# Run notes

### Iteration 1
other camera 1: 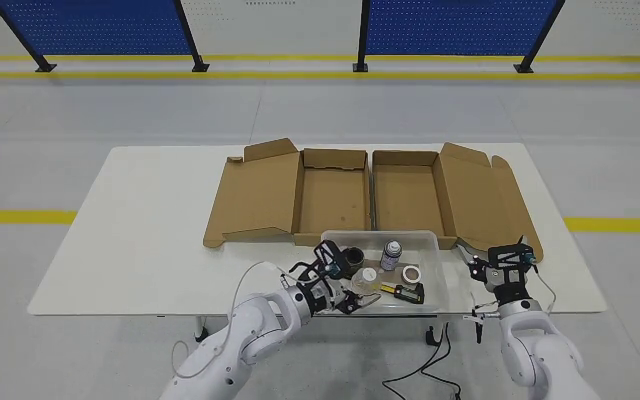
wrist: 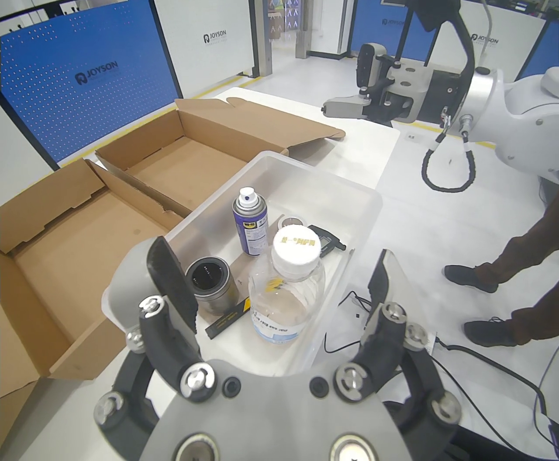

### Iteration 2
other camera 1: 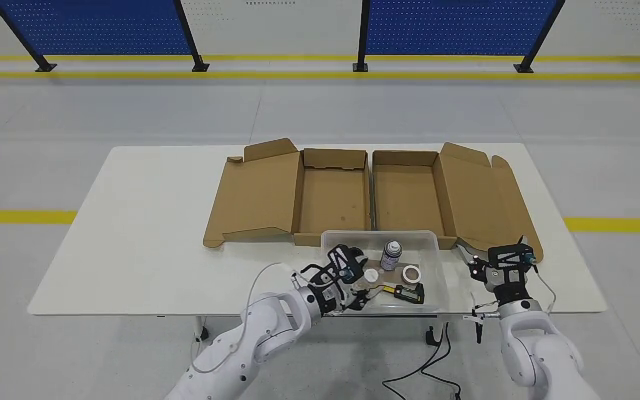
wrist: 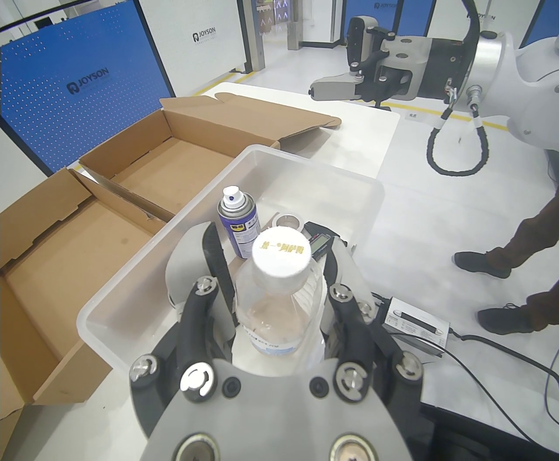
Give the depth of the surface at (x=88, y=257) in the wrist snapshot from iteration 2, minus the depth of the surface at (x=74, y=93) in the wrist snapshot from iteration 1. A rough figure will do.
-126 cm
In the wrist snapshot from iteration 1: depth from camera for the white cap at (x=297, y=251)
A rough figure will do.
14 cm
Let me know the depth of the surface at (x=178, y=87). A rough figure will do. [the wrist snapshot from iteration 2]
232 cm
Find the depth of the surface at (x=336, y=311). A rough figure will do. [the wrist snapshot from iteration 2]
8 cm
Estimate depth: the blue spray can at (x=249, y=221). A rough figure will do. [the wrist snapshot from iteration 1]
26 cm
